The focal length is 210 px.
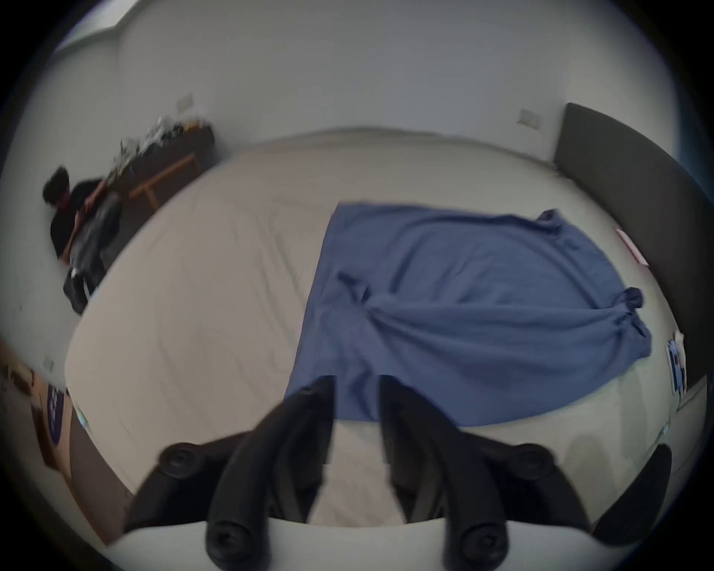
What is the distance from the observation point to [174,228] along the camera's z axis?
430 mm

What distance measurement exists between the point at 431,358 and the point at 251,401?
0.190 meters

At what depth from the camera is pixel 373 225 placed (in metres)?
0.352

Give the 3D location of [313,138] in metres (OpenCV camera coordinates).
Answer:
(-0.220, -0.752, 0.887)

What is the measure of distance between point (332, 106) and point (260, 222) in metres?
0.979

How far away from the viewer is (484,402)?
0.531 ft

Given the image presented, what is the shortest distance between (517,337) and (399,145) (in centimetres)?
83.3

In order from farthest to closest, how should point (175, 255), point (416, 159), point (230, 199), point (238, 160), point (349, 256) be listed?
point (238, 160)
point (416, 159)
point (230, 199)
point (175, 255)
point (349, 256)

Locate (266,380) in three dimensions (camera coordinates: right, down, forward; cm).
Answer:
(-9.4, 9.7, 19.3)

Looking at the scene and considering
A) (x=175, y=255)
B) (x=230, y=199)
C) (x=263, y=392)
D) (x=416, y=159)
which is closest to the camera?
(x=263, y=392)

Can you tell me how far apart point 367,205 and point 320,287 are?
218mm

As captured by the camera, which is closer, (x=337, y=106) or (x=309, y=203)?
(x=309, y=203)

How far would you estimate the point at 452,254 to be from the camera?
0.299 metres

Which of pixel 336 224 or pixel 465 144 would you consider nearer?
pixel 336 224

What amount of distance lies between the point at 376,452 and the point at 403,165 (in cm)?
66.4

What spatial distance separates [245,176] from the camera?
602 millimetres

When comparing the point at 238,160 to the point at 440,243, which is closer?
the point at 440,243

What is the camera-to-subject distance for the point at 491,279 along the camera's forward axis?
0.863 ft

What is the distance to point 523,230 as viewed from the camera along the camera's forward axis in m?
0.337

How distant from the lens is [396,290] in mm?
258

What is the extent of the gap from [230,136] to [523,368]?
1.675 metres

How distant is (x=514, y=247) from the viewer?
308 millimetres

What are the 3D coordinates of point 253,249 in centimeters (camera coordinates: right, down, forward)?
(-17.8, -6.4, 33.1)
